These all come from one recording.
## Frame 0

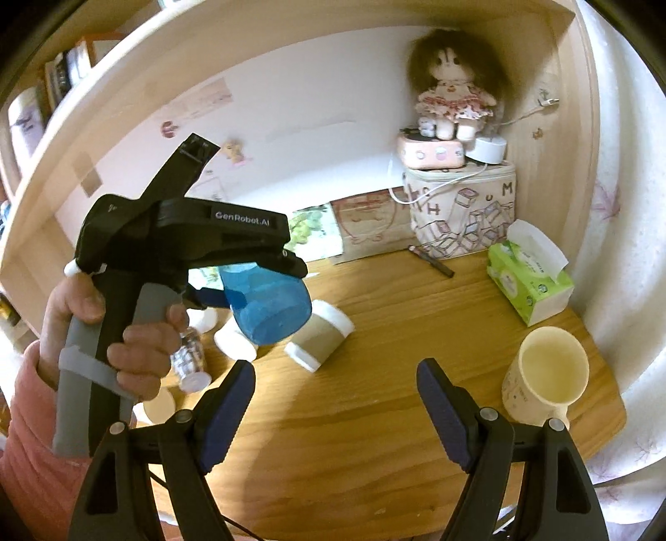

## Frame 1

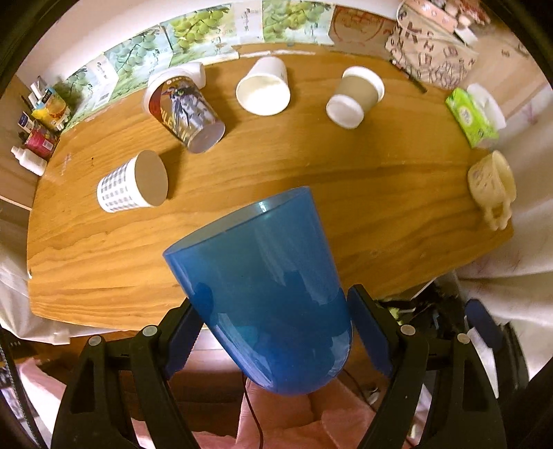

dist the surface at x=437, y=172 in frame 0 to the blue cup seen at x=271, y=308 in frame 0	313 mm
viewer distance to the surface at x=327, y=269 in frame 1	89 mm
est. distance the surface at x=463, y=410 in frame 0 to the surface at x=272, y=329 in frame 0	147 mm
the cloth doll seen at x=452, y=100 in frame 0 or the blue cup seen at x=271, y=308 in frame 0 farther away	The cloth doll
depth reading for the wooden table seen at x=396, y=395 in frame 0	290 mm
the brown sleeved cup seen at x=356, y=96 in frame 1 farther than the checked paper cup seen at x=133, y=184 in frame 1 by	43 mm
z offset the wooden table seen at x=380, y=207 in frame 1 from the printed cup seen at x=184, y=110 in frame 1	49 mm
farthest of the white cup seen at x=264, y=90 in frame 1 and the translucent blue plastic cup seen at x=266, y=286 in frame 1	The white cup
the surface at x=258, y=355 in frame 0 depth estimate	388 mm
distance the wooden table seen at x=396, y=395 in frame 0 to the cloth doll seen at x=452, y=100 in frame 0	432 mm
